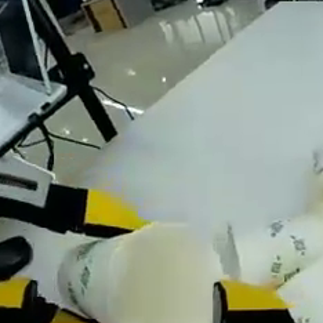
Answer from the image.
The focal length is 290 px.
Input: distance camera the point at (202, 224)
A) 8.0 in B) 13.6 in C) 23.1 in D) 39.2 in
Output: B)
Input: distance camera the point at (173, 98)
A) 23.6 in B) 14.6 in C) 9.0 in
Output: A)
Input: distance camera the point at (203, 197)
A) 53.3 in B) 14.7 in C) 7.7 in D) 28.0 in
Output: B)
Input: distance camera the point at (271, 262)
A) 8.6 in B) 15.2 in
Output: A)
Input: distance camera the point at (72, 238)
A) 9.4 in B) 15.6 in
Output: B)
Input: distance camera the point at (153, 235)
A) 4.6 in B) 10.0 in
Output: A)
